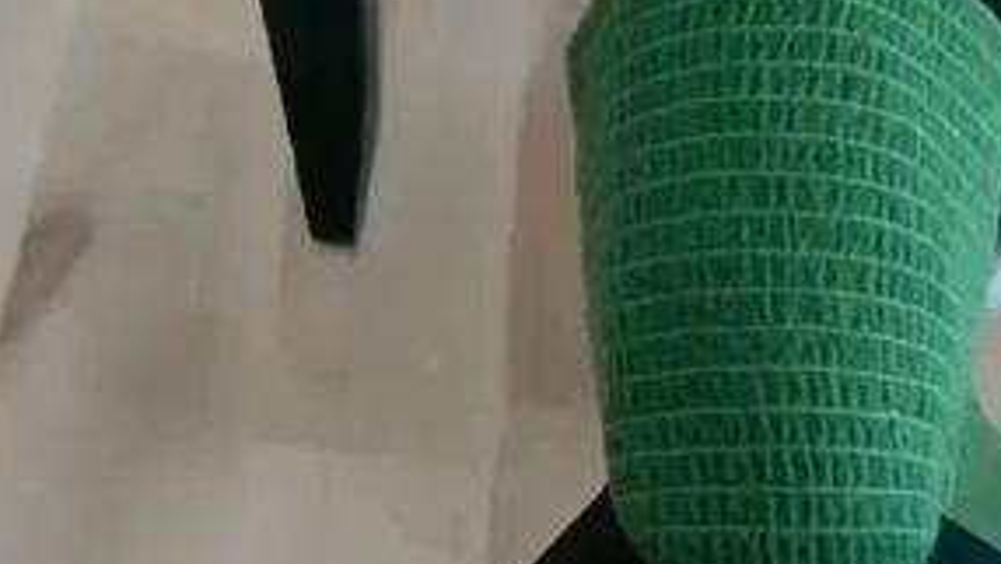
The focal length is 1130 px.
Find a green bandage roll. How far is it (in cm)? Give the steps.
Location: (792, 64)
Endpoints: (610, 461), (968, 418)
Span in pixels = sqrt((968 - 610)^2 + (461 - 418)^2) = 361 px
True span: about 2.8 cm
Depth = focal length * true span / span in pixels = 1130 * 2.8 / 361 = 8.8 cm
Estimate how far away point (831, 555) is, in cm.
7.9
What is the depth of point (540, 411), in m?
0.21
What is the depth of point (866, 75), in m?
0.09
